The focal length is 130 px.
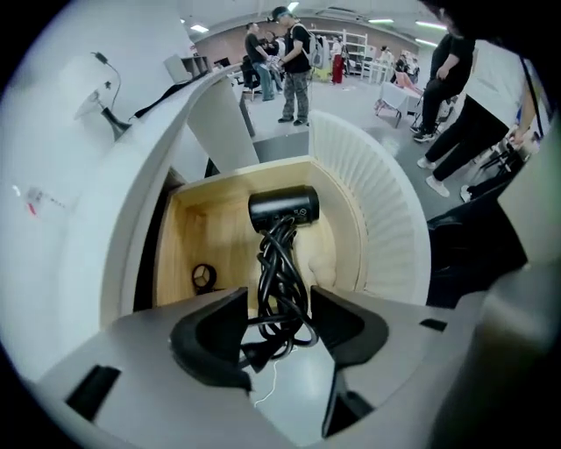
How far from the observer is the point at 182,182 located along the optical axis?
225mm

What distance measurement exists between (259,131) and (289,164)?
6.358ft

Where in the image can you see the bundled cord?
(282, 281)

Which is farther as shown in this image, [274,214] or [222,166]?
[222,166]

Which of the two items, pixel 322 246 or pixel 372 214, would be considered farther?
pixel 322 246

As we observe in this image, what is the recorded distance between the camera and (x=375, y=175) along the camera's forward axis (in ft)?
0.39

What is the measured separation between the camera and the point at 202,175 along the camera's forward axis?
1035mm

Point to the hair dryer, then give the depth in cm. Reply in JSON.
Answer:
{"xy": [282, 209], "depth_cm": 21.7}

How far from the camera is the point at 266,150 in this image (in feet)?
3.92

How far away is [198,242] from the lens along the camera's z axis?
0.27m

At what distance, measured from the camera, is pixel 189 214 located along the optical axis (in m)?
0.27

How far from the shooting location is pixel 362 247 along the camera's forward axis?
0.15 meters

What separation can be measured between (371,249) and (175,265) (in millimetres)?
315

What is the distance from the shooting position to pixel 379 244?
12.7 cm

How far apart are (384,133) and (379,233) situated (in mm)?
2100

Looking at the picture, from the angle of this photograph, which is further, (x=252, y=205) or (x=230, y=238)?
(x=230, y=238)

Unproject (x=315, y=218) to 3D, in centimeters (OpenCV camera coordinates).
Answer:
(6.2, -1.0, 23.6)

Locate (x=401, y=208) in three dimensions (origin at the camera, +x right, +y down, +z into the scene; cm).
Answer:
(10.3, -1.4, 9.0)

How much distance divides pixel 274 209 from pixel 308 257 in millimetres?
113
